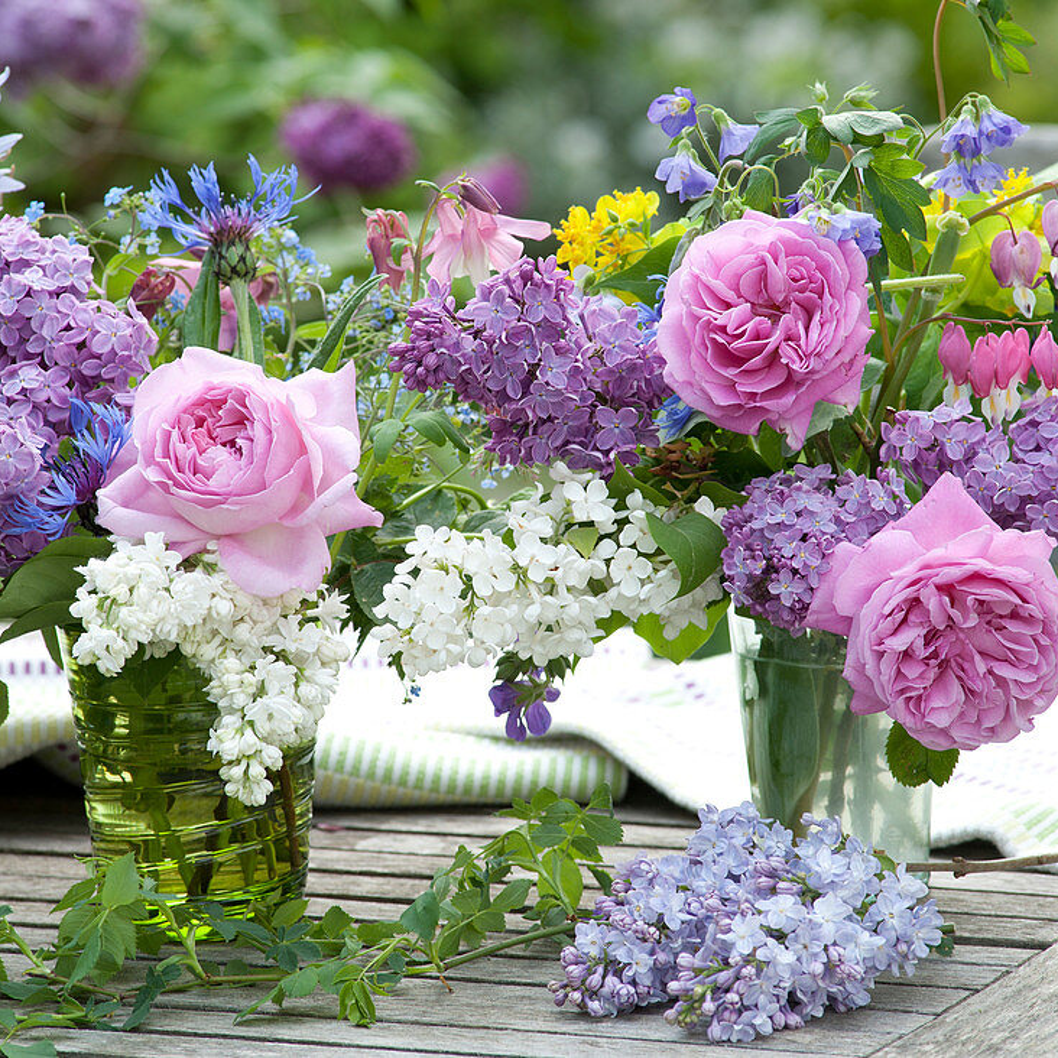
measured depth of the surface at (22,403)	88.7 cm
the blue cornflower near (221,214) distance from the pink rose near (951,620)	29.8 cm
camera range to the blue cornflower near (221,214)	90.2 cm
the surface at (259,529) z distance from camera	85.0 cm
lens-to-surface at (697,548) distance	87.5 cm
